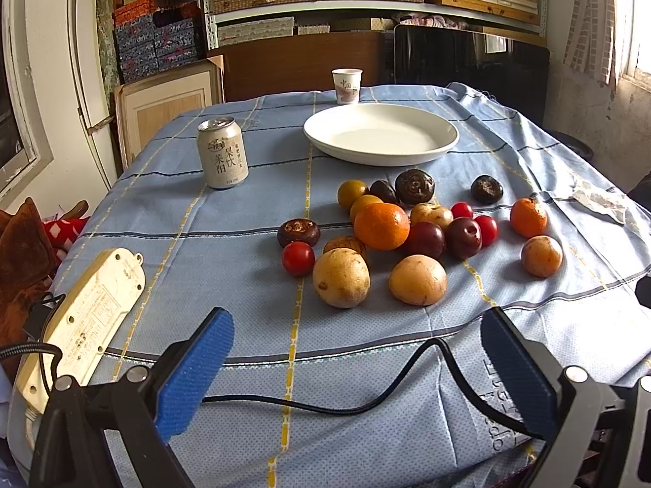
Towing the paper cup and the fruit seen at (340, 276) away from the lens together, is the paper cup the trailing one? No
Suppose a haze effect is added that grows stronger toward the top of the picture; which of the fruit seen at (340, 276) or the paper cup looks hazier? The paper cup
